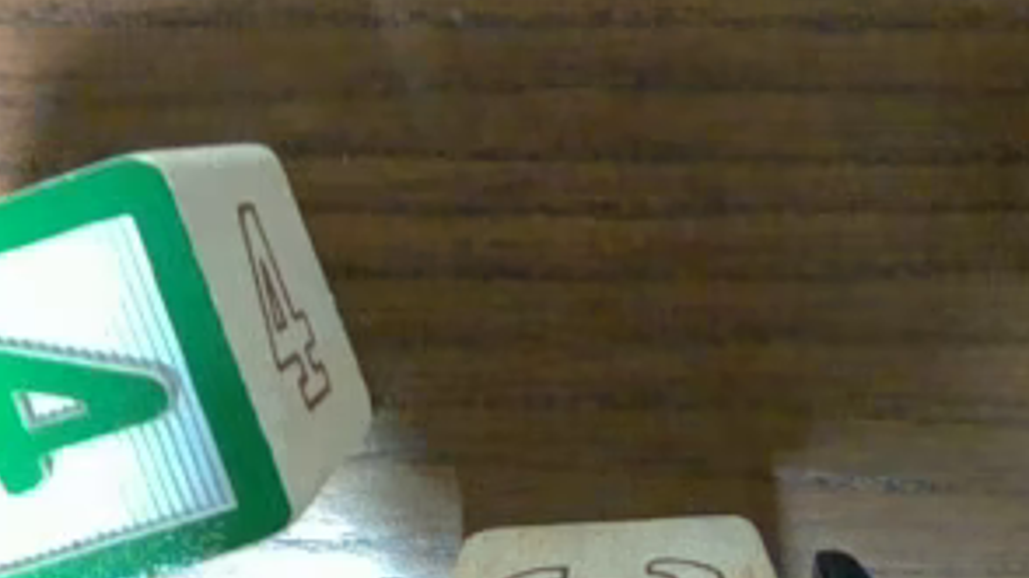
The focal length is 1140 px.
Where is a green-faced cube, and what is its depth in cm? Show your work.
Position in the image: (92, 373)
Opposite edges: (24, 194), (160, 569)
Apparent size = √((160 - 24)² + (569 - 194)²) = 399 px
Physical size ≈ 3.0 cm
Distance = focal length × physical size / apparent size = 1140 × 3.0 / 399 = 8.6 cm
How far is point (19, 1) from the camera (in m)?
0.110
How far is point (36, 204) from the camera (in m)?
0.082
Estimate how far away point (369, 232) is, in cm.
11.2
